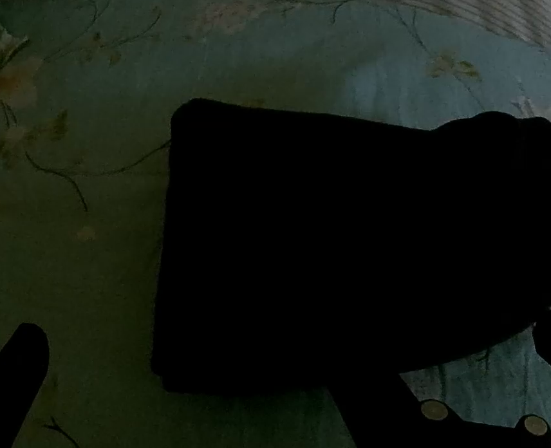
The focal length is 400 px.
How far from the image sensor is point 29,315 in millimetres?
183

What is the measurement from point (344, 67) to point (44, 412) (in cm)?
32.5

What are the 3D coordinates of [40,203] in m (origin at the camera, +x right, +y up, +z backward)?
(-0.151, 0.014, -0.225)

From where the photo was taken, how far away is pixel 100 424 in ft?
0.517

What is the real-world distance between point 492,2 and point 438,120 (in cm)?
21.8

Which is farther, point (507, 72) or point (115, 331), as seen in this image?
point (507, 72)

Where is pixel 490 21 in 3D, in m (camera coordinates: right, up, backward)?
(0.261, 0.223, -0.364)

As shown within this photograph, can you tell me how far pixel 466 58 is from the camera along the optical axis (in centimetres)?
33.2

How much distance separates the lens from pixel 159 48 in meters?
0.323

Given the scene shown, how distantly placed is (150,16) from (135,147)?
0.181m

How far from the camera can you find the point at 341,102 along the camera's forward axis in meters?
0.295

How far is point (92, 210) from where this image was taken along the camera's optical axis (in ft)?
0.751

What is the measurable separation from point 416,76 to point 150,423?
1.052 ft

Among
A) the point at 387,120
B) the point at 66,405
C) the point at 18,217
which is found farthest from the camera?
the point at 387,120

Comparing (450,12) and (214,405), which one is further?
(450,12)

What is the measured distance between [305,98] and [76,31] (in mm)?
244

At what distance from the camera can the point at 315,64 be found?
317 millimetres

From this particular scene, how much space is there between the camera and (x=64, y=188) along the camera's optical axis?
23.5 cm

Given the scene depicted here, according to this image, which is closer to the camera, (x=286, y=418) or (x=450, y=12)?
(x=286, y=418)

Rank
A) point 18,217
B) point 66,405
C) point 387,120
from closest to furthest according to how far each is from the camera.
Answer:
point 66,405, point 18,217, point 387,120

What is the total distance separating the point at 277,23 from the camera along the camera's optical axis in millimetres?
347

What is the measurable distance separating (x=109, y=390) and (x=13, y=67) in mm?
314

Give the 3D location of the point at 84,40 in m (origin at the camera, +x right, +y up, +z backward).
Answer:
(-0.179, 0.182, -0.325)
